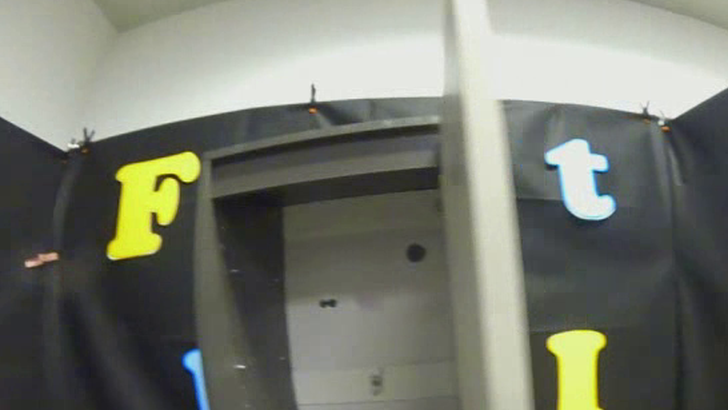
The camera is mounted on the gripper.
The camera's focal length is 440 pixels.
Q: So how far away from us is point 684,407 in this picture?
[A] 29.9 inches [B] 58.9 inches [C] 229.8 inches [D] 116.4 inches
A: [A] 29.9 inches
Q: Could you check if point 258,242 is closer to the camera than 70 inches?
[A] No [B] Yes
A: [B] Yes
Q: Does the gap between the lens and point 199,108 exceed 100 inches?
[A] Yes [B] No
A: [B] No
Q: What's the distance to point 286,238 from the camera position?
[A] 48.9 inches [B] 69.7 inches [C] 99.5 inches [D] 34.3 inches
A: [D] 34.3 inches
